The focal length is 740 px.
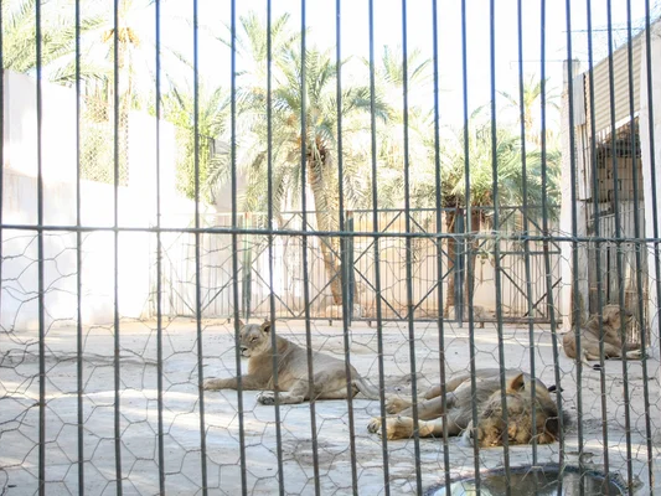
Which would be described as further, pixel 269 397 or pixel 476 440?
pixel 269 397

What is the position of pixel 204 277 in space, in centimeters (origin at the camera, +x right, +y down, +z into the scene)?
(-377, 87, 2211)

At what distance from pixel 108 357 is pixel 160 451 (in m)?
7.71

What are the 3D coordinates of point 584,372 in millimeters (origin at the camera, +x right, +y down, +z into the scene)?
(3636, 1783, 10529)

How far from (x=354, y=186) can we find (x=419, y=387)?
14037mm

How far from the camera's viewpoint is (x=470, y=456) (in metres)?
4.95

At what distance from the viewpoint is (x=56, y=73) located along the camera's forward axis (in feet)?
75.0

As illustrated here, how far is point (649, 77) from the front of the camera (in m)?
3.63

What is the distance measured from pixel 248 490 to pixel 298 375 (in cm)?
391

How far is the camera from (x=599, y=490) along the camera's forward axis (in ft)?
13.5

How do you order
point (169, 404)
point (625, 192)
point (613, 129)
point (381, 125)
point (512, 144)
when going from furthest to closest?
point (512, 144), point (381, 125), point (625, 192), point (169, 404), point (613, 129)

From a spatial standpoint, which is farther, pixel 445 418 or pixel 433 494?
pixel 433 494

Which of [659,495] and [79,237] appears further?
[659,495]

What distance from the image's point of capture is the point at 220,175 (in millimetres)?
22055

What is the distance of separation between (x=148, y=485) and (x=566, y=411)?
3807 mm

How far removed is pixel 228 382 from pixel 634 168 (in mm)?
4639

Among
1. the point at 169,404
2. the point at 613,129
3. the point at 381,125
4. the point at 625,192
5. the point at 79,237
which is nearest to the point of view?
the point at 79,237

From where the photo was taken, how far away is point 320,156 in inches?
857

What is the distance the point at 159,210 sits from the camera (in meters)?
3.14

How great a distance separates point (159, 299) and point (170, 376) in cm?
632

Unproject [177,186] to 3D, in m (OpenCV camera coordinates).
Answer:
(-5.51, -2.22, 26.84)

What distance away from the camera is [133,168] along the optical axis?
20.2m

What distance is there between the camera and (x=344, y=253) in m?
3.17
